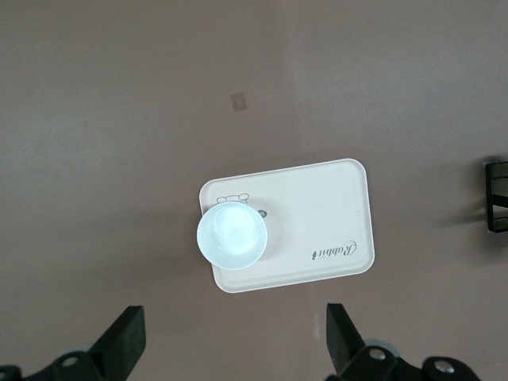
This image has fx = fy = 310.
Question: Tell me if the white bowl located at (232, 234) would slide into a 6.3 centimeters opening without touching the sides. Write 1 for yes and 0 for no.
Answer: 0

Question: Compute the depth of the white bowl located at (232, 234) in camera coordinates. I need it in centimeters.
Answer: Around 56.1 centimeters.

Question: distance camera the cream tray located at (325, 215)
I need it in centimeters.
Answer: Around 57.2 centimeters.

